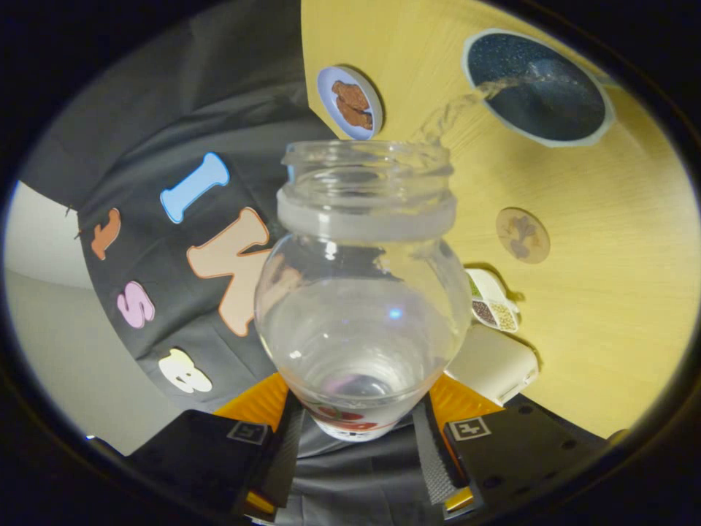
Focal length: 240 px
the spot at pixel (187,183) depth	65.2 cm
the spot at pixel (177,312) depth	66.9 cm
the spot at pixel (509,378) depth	28.6 cm
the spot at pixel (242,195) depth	66.0 cm
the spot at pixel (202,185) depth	65.5 cm
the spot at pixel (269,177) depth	65.7 cm
